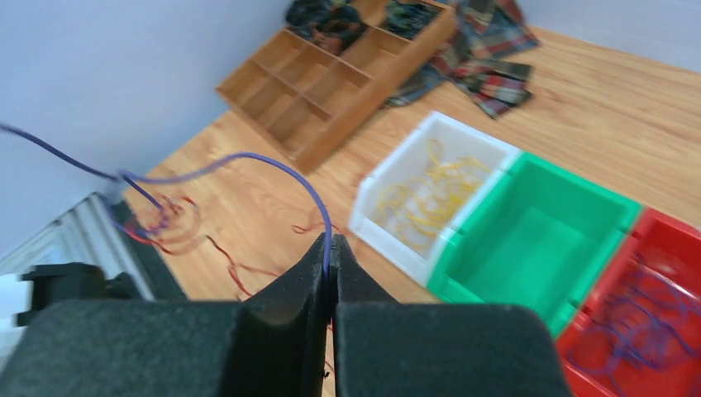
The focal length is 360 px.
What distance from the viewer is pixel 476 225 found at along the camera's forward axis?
36.4cm

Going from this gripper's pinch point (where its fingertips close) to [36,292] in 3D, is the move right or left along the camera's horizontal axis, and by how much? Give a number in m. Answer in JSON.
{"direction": "left", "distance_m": 0.294}

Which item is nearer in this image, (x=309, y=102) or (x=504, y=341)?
(x=504, y=341)

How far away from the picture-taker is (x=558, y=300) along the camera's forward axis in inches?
14.33

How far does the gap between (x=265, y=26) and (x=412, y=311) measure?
75.4 centimetres

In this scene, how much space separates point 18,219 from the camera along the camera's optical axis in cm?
58.2

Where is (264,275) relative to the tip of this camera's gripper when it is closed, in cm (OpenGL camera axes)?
(-10.3, -8.5, -32.3)

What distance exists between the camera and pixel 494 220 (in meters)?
0.418

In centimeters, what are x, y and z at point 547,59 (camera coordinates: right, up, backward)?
(32.1, 21.8, -56.4)

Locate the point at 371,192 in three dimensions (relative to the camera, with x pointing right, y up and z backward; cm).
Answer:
(2.9, 0.5, -42.6)

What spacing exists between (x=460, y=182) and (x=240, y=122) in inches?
16.02

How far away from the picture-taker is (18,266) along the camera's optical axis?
578 millimetres

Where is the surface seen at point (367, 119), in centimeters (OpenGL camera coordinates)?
(3.3, 12.5, -58.1)

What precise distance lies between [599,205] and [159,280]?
55.9 centimetres

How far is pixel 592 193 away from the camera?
0.351 meters

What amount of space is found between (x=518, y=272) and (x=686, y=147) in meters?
0.270

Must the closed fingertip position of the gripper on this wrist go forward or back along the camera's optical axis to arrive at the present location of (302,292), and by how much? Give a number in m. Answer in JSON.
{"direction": "back", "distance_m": 0.065}

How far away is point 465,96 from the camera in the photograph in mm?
561

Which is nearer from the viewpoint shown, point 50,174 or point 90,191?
point 50,174

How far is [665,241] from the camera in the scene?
0.330 meters

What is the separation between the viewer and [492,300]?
1.274ft

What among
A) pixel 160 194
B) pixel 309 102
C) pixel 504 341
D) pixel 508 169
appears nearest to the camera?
pixel 504 341

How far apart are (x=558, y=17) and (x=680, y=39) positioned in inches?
6.46

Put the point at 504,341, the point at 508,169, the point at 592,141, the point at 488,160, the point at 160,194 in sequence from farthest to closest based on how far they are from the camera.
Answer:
the point at 160,194 > the point at 592,141 > the point at 488,160 > the point at 508,169 > the point at 504,341

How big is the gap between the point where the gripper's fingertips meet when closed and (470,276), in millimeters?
305

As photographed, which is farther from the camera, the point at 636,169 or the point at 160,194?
the point at 160,194

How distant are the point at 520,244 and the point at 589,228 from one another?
0.073 m
